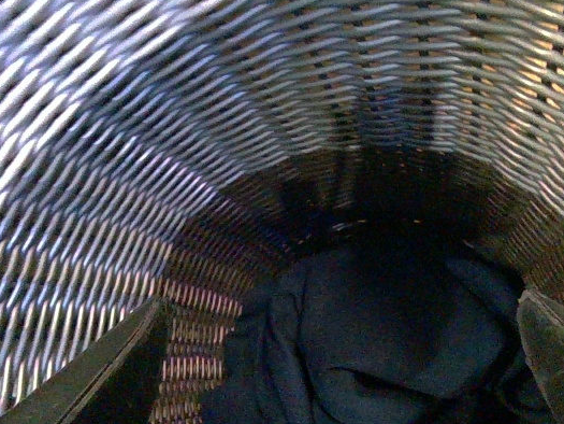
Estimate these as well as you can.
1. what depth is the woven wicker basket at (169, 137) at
Approx. 27.6 cm
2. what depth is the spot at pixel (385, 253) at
Approx. 34.5 cm
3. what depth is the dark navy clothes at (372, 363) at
Approx. 29.5 cm
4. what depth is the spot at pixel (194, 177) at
Approx. 31.8 cm
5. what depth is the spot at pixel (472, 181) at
Approx. 29.7 cm
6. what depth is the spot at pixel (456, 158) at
Approx. 28.5 cm
